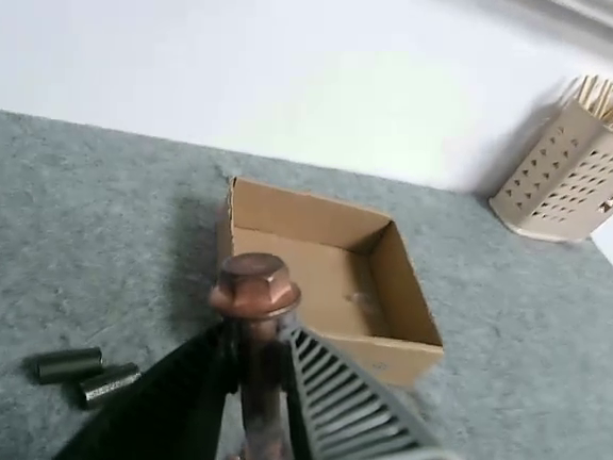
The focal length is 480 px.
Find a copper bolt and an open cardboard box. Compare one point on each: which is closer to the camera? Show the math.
Copper bolt: pixel (253, 289), depth ≈ 10.1 cm
Open cardboard box: pixel (328, 279), depth ≈ 42.2 cm
Depths: 10.1 < 42.2
Closer to the camera: copper bolt
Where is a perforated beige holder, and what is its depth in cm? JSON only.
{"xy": [560, 176], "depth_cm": 55.0}
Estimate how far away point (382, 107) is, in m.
0.52
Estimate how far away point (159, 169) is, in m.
0.45
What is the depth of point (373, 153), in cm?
56.5
